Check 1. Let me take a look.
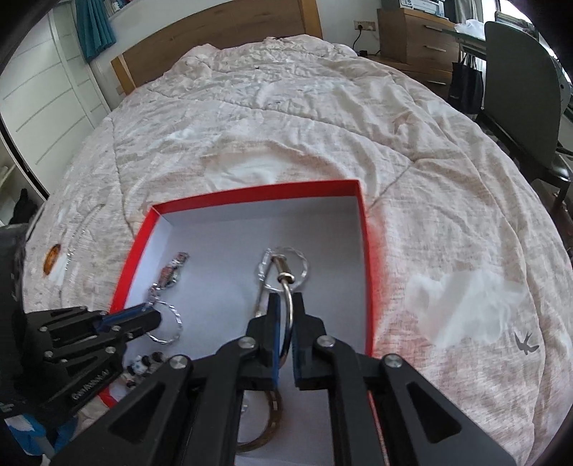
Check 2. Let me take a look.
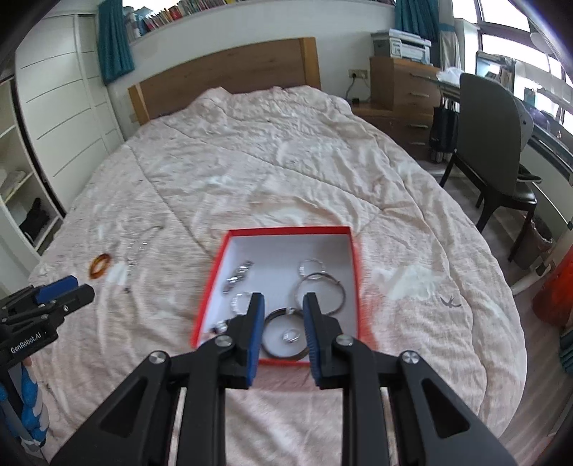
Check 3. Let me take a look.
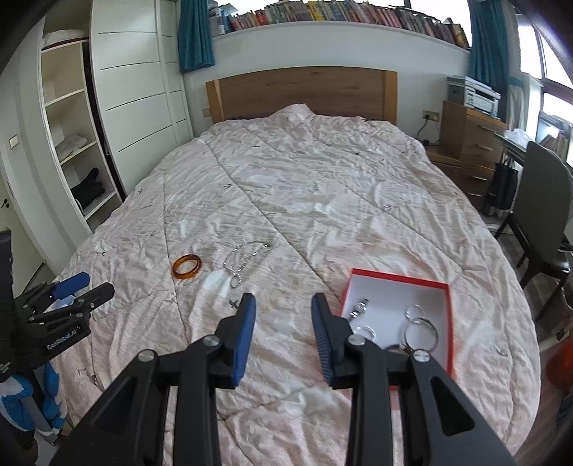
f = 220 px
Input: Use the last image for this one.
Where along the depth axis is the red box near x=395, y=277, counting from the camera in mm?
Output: 374 mm
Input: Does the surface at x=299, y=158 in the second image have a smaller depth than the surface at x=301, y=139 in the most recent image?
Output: yes
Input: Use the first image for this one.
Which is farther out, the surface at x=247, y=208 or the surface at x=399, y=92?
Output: the surface at x=399, y=92
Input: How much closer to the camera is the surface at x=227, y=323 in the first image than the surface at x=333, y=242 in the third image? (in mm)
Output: 344 mm
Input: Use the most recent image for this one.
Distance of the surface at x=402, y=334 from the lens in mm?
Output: 319 mm
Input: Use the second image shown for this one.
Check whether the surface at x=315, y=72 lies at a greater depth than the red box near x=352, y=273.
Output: yes
